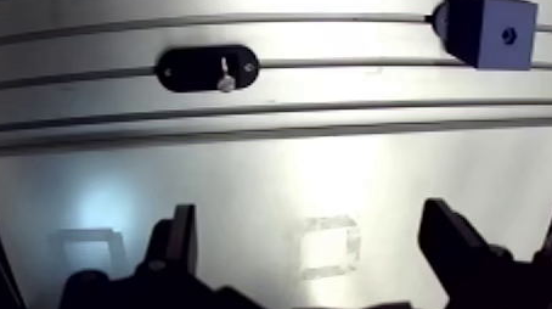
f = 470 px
<question>Distance from point column 339, row 7 to point column 11, row 184 in m? Number only.</question>
<answer>0.418</answer>
<question>How far back from the lens is point column 11, row 184 in m? Number only.</question>
<answer>0.479</answer>
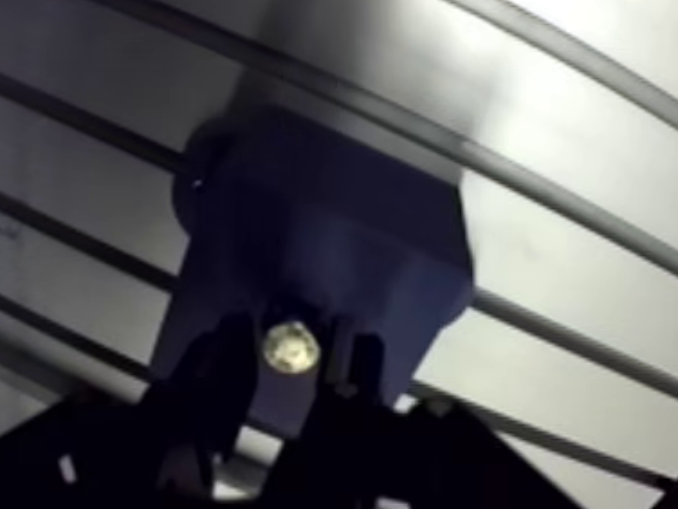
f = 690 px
<question>Distance from point column 626, row 287 to point column 38, row 322 in m? Number only.</question>
<answer>0.258</answer>
<question>How far back from the lens is point column 62, row 257 in m? Number only.</question>
<answer>0.278</answer>
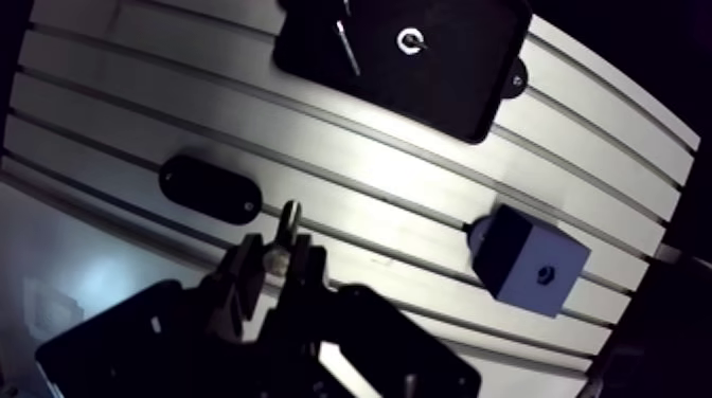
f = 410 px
<question>Distance from point column 450, row 162 to point column 540, row 116 in m? Number only.</question>
<answer>0.104</answer>
<question>How far back from the lens is point column 215, row 228 in m? Number only.</question>
<answer>0.379</answer>
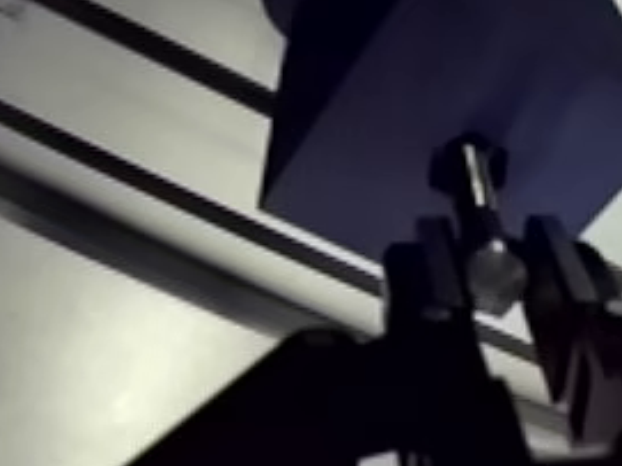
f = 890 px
<question>Distance from point column 148, row 317 to point column 340, row 313 in m? Number only.</question>
<answer>0.073</answer>
<question>How far back from the lens is point column 44, row 134 in m? Number only.</question>
<answer>0.296</answer>
